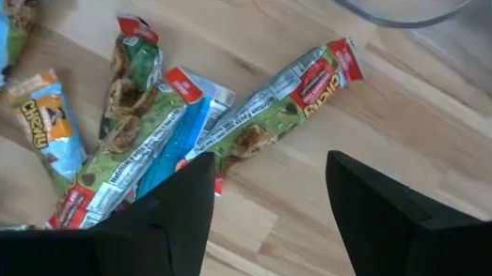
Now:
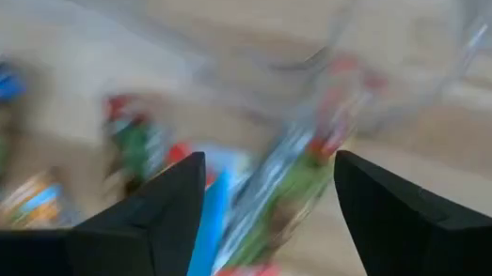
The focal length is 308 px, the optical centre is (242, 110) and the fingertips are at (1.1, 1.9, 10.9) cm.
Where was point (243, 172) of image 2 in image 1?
[228, 102]
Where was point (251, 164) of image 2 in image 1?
[232, 98]
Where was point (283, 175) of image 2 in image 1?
[263, 110]
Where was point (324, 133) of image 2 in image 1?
[303, 91]
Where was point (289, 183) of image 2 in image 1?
[264, 117]
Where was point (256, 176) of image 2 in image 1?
[236, 108]
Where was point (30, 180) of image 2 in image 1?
[37, 75]
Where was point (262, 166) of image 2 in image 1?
[246, 101]
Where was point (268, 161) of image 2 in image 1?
[252, 98]
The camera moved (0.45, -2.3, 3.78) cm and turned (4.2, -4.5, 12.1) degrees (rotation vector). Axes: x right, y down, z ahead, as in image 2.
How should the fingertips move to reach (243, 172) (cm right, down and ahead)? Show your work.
Same point in image 1: (228, 102)
Lens distortion: small
With the camera's turn undone = (228, 102) rotated by (-4.2, 4.5, -12.1) degrees = (253, 125)
Shift in y = 125 - 172 = -47 px
Pixels from centre = 125 - 110 = 15 px
Depth = (focal length · move down - pixels from centre · move ahead) / shift = (308 · (-2.3) - 15 · 3.78) / (-47) = (-708.4 - 56.7) / (-47) = -765.1 / (-47) = 16.3 cm
Right of the camera = (x - centre x) · depth / focal length = (243 - 242) · 16.3 / 308 = 0.1 cm
Down from the camera = (y - centre y) · depth / focal length = (172 - 110) · 16.3 / 308 = 3.3 cm
From the fingertips = (right, down, depth) - fingertips = (0.1, 3.3, 16.3) - (1.1, 1.9, 10.9) = (-1.0, 1.4, 5.4) cm
Between the fingers? no
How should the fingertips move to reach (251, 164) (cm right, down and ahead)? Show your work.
Same point in image 1: (232, 98)
Lens distortion: small
With the camera's turn undone = (232, 98) rotated by (-4.2, 4.5, -12.1) degrees = (256, 120)
Shift in y = 120 - 164 = -44 px
Pixels from centre = 120 - 110 = 10 px
Depth = (focal length · move down - pixels from centre · move ahead) / shift = (308 · (-2.3) - 10 · 3.78) / (-44) = (-708.4 - 37.8) / (-44) = -746.2 / (-44) = 17.0 cm
Right of the camera = (x - centre x) · depth / focal length = (251 - 242) · 17.0 / 308 = 0.5 cm
Down from the camera = (y - centre y) · depth / focal length = (164 - 110) · 17.0 / 308 = 3.0 cm
From the fingertips = (right, down, depth) - fingertips = (0.5, 3.0, 17.0) - (1.1, 1.9, 10.9) = (-0.6, 1.1, 6.1) cm
Between the fingers? no
